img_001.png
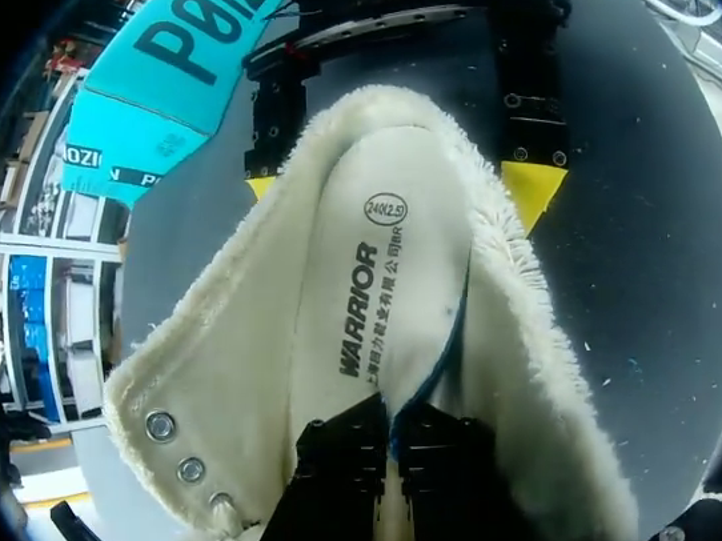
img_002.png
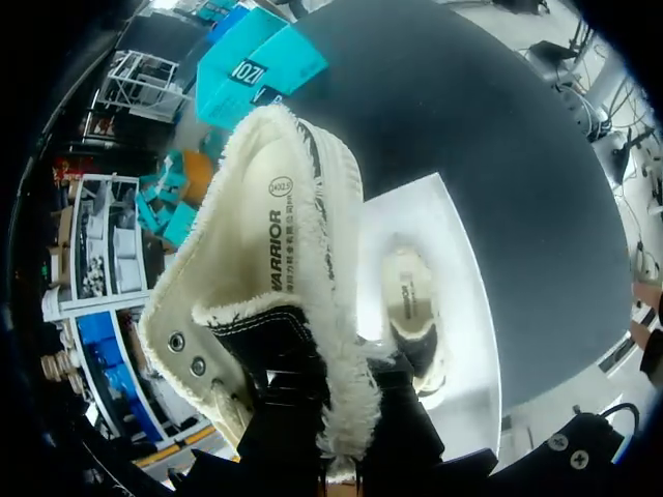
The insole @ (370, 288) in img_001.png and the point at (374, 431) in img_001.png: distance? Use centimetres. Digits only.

4.9

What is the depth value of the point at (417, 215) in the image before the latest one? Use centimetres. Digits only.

9.2

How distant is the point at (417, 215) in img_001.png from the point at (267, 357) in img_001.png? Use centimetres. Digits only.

7.4

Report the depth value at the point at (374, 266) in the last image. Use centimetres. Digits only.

34.3

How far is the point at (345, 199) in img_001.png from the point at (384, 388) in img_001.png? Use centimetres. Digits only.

7.1

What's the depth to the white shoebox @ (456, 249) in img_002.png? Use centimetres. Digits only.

28.5

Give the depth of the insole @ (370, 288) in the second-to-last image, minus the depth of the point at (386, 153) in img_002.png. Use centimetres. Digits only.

-22.5

